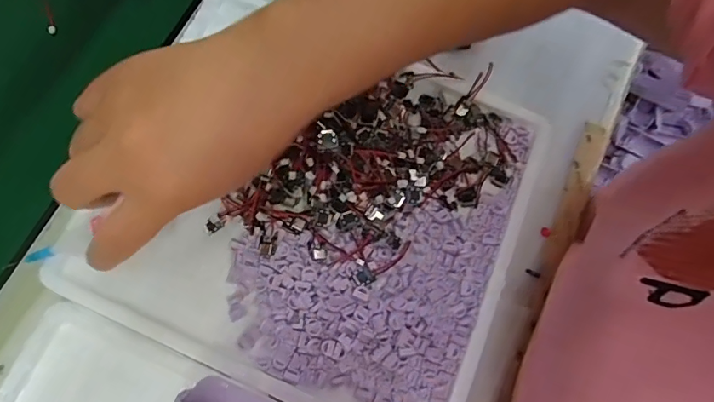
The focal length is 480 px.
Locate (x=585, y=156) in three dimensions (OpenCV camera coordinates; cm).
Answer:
(17.6, -3.4, 40.9)

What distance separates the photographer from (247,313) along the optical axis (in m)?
0.302

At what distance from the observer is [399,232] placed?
332 millimetres

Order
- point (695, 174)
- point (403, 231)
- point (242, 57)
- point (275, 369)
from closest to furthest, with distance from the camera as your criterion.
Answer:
point (242, 57) → point (695, 174) → point (275, 369) → point (403, 231)

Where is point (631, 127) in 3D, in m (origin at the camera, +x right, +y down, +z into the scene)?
(0.548, -0.147, 1.068)

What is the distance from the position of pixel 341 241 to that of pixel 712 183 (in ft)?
0.625

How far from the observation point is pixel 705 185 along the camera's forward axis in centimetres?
25.0

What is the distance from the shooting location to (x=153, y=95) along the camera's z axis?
19.9cm

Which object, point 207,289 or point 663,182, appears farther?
point 207,289

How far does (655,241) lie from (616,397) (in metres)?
0.071

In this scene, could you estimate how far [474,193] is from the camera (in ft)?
1.154

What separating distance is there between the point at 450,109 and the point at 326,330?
183 millimetres

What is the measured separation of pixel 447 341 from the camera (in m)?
0.317

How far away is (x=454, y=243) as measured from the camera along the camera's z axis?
13.29 inches

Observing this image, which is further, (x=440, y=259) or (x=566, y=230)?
(x=566, y=230)

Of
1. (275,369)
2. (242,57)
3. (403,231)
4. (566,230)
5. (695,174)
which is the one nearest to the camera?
(242,57)

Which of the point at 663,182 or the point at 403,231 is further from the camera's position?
the point at 403,231

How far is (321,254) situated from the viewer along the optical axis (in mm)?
306

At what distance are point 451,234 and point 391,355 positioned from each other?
9.1cm

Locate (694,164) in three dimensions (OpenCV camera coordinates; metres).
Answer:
(0.164, -0.017, 0.263)

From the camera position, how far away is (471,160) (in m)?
0.359

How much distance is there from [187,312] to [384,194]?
0.490ft

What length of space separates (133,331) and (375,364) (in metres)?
0.152
